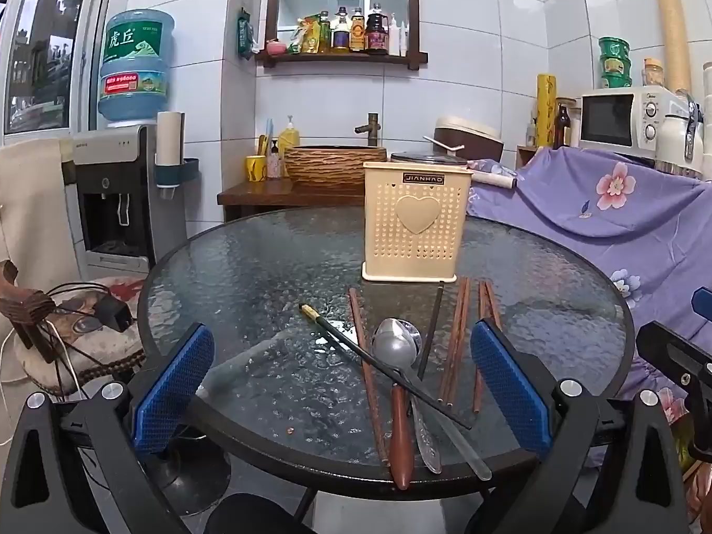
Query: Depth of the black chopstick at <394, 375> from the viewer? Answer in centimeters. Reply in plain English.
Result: Looks like 24.1 centimeters.
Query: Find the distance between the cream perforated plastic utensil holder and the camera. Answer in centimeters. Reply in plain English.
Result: Looks like 40.0 centimeters.
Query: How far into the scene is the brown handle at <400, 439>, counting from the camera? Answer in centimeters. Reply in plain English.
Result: 17.9 centimeters, roughly.
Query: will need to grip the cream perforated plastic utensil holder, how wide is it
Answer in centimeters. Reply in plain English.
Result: Best guess: 13.1 centimeters.
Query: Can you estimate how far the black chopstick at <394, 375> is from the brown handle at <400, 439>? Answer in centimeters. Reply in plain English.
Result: 6.5 centimeters or so.
